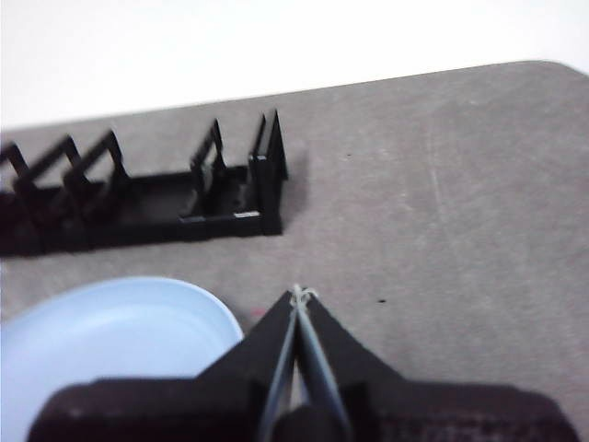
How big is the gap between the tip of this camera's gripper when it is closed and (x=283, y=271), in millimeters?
203

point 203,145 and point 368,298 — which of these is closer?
point 368,298

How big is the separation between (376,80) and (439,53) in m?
0.109

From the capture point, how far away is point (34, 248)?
39.6 centimetres

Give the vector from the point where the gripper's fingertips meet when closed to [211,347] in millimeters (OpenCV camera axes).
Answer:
(-61, 61, 148)

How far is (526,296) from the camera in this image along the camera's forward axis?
28.2cm

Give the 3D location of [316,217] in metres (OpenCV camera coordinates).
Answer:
(0.014, -0.002, 0.395)

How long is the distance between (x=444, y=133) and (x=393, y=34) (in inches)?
10.36

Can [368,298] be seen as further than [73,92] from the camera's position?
No

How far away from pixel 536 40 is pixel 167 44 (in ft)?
1.993

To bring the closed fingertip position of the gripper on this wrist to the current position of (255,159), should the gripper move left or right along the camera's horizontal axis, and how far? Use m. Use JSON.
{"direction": "left", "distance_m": 0.038}

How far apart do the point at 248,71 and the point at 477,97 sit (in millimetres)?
371

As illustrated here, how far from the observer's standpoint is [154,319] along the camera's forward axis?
30.8 centimetres

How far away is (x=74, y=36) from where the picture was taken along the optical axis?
68.3 centimetres

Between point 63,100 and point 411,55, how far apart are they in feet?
2.016

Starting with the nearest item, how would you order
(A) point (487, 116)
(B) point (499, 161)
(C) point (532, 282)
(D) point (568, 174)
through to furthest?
(C) point (532, 282), (D) point (568, 174), (B) point (499, 161), (A) point (487, 116)

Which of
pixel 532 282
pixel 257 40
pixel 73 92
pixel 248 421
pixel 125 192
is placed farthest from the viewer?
pixel 73 92

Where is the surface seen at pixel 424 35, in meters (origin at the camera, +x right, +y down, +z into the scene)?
(0.202, -0.303, 0.685)

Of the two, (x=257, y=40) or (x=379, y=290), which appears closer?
(x=379, y=290)

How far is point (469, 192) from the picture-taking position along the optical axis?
0.394m

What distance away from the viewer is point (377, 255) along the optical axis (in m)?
0.337

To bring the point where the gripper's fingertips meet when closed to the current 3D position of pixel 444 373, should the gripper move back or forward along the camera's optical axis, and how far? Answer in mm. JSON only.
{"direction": "forward", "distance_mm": 108}

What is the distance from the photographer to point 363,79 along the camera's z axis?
72.5cm

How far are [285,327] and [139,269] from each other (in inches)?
11.66

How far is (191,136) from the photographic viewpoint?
24.28 inches

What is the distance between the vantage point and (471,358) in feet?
0.812

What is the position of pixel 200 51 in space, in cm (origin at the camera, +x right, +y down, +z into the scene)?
(-17.0, -28.3, 69.8)
